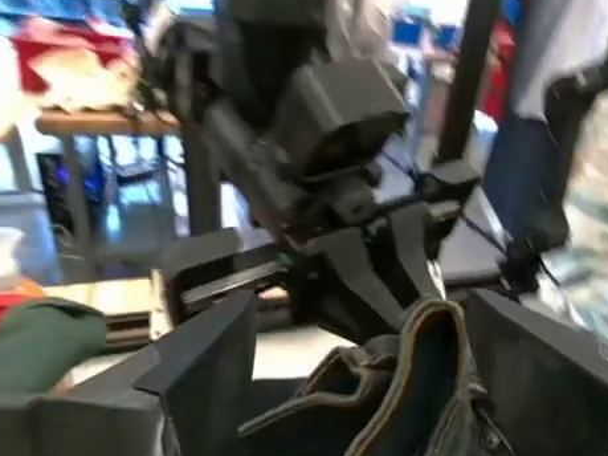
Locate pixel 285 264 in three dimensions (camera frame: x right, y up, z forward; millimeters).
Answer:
(-9, -19, 217)

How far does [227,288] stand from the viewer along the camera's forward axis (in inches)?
8.21

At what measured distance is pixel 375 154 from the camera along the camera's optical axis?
0.247m

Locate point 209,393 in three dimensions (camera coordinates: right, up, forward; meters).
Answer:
(-0.016, -0.029, 0.075)

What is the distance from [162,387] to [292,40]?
22.3 cm

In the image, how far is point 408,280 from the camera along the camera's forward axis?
215 mm

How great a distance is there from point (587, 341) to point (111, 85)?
205.7 centimetres

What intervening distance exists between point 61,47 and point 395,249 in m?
2.079

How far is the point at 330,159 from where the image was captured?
0.762ft

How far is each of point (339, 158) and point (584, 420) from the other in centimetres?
18.6

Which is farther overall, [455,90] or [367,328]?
[455,90]

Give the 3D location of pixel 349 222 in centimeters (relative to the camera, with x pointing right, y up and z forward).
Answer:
(2.4, 0.3, 22.9)

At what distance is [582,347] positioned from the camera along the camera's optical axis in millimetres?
70

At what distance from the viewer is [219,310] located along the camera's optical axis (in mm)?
92

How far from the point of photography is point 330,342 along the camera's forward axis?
0.750 m

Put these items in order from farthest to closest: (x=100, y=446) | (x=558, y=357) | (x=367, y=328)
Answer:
(x=367, y=328)
(x=558, y=357)
(x=100, y=446)

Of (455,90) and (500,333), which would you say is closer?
(500,333)

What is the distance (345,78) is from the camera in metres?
0.223

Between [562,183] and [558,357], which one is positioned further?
[562,183]

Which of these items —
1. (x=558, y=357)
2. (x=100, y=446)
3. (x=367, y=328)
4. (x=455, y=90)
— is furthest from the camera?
(x=455, y=90)

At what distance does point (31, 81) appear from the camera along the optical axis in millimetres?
1841

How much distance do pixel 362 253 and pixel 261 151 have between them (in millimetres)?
91

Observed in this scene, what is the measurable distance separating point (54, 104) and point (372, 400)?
1957 mm
